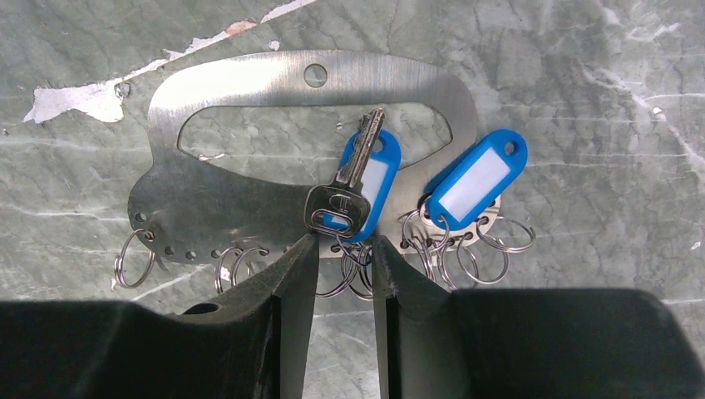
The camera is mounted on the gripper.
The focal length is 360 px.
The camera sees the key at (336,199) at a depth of 6 inches.
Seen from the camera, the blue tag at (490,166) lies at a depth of 6 inches.
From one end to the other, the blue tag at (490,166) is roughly 2 inches.
